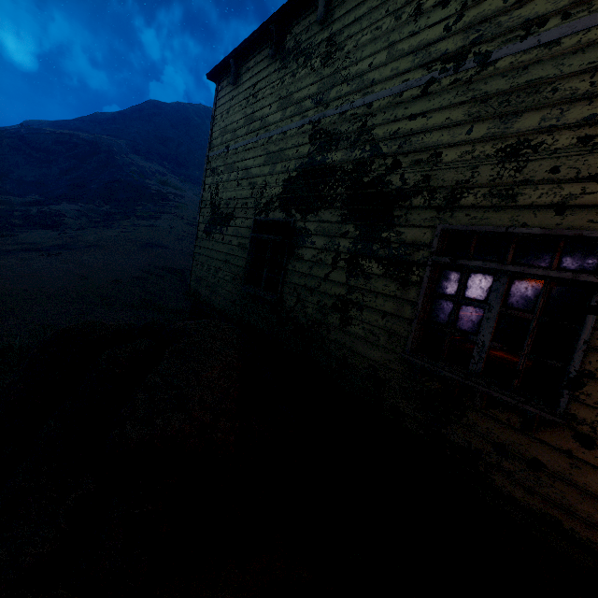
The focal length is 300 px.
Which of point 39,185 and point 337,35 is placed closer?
point 337,35

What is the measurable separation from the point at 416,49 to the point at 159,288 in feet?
39.7

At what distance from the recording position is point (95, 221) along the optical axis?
20.2m

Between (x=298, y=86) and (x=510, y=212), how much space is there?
4.46 meters

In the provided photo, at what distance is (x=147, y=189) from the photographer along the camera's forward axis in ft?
85.0

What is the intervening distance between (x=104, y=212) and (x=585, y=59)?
85.3 feet

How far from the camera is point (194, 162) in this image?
127 ft

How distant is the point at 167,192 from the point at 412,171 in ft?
87.9

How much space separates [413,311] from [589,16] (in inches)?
111

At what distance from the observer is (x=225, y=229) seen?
289 inches

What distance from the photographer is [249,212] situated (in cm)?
650

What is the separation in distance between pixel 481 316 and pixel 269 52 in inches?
399

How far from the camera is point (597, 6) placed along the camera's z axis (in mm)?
2383

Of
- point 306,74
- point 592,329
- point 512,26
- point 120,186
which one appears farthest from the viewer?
point 120,186

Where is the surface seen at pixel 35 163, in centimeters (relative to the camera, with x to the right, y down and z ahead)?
(-2359, -1219, 2681)

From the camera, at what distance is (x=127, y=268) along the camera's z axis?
13.1 metres

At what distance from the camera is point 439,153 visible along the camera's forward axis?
331 centimetres

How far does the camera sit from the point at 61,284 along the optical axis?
1031cm

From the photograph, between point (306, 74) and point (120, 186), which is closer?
point (306, 74)

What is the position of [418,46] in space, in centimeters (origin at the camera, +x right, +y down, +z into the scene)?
(143, -302, 358)

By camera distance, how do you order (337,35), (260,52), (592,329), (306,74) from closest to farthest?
(592,329) < (337,35) < (306,74) < (260,52)

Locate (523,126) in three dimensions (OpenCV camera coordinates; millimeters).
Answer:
(2037, -1563, 2711)
